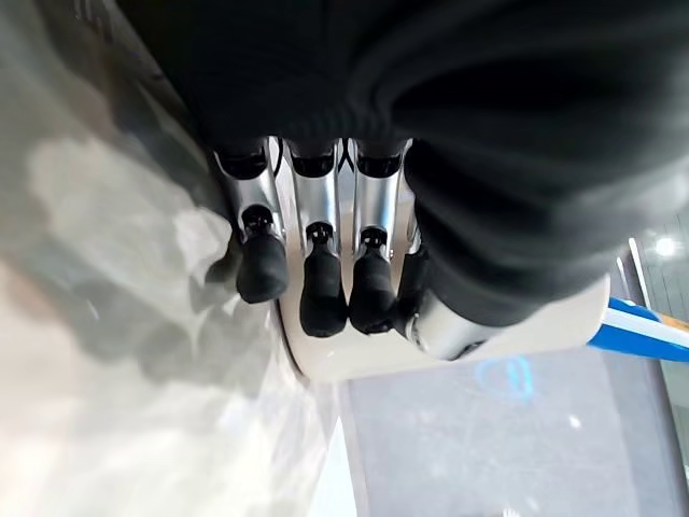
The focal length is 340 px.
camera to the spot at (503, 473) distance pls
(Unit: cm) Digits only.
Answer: 35.7
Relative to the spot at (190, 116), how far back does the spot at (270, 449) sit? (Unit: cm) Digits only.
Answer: 4.3
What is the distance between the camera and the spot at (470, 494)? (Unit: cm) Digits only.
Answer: 35.5
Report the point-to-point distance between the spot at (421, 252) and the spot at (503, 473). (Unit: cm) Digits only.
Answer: 34.3
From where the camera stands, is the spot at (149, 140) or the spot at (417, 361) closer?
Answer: spot at (149, 140)
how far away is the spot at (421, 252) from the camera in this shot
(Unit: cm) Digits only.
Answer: 12.6
